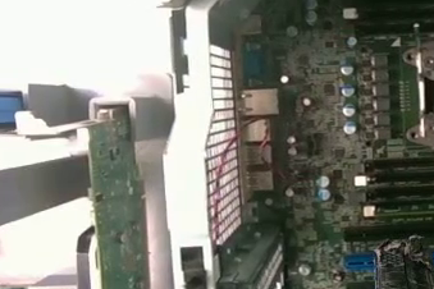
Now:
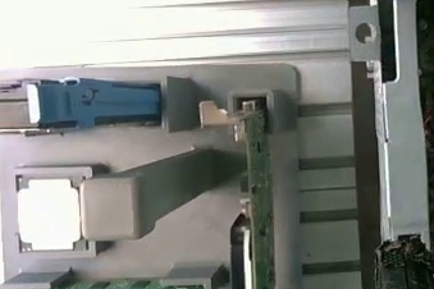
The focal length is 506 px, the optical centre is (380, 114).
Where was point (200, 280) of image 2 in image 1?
[69, 287]
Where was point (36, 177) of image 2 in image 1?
out of view
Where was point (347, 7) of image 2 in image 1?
hidden
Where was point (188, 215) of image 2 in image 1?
[65, 221]
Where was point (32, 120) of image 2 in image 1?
out of view
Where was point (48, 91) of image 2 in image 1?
out of view
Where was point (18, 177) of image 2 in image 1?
out of view
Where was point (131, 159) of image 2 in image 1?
[6, 165]
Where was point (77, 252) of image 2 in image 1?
out of view
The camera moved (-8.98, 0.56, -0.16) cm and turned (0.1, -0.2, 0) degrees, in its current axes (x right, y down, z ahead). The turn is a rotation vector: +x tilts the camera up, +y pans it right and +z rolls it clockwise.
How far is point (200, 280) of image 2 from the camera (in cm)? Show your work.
Same point in image 1: (69, 287)
Lens distortion: too large to triangulate
Depth by eye ≈ 34.9 cm
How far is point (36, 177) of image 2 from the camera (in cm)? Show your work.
Same point in image 1: out of view, so can't triangulate
Depth by eye ≈ 35.5 cm
